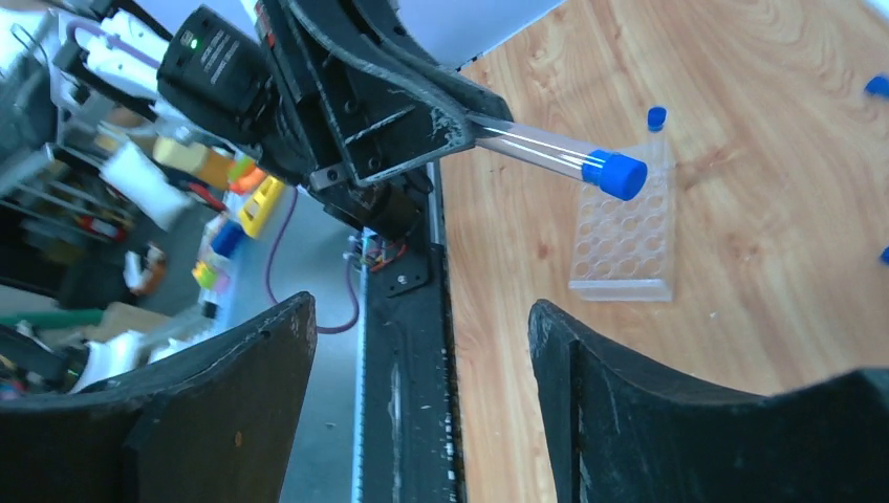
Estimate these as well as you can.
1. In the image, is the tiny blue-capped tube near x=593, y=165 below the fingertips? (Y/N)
N.
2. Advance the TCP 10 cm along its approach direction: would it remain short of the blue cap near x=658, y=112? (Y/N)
Y
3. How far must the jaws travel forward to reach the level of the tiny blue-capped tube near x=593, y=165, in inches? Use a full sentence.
Counting only the direction the gripper points, the tiny blue-capped tube near x=593, y=165 is ahead of the jaw tips by 1.1 in.
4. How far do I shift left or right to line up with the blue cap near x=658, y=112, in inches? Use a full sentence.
Seen from the wrist camera, the blue cap near x=658, y=112 is offset from the fingertips by 8.5 in right.
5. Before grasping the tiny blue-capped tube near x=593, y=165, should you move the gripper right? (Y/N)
Y
